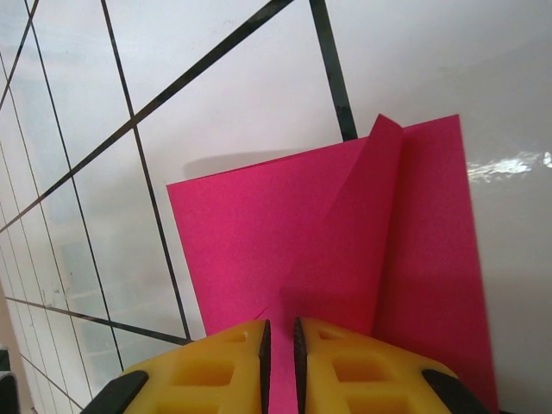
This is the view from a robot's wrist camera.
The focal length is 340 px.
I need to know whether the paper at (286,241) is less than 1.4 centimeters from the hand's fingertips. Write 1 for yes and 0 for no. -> 0
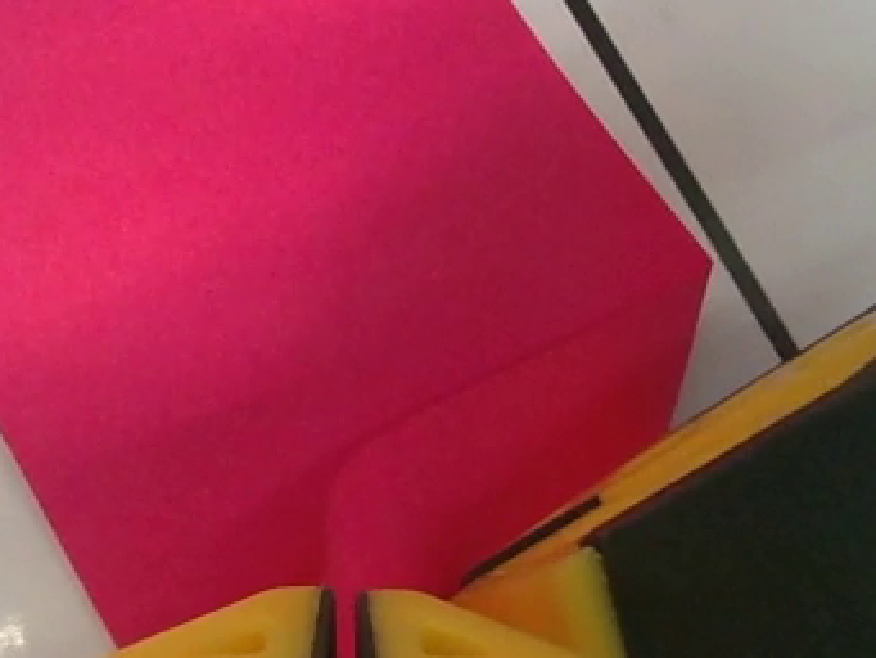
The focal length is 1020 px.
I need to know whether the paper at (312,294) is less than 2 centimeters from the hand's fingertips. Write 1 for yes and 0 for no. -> 0
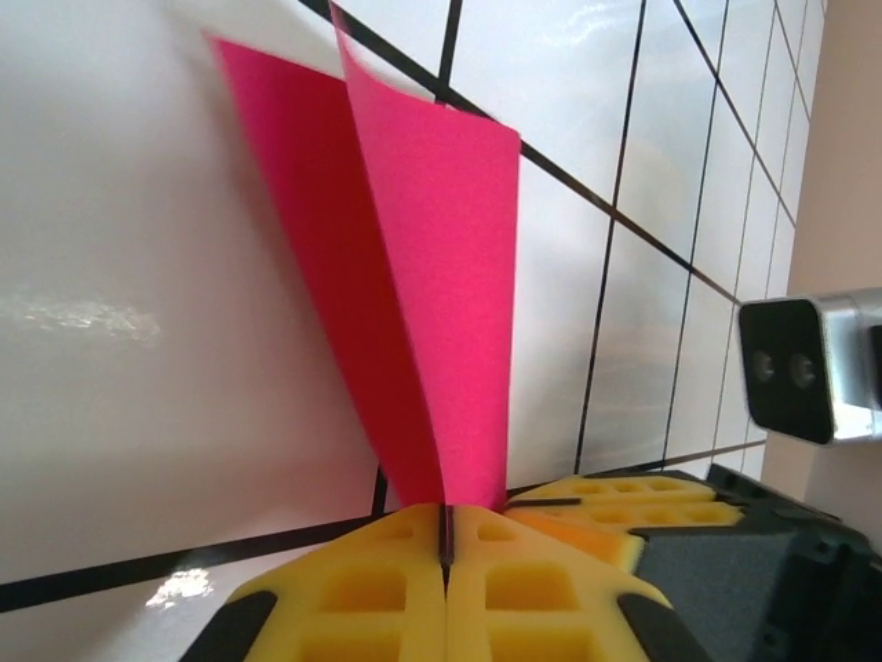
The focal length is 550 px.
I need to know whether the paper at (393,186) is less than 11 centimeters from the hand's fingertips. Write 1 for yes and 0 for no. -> 1
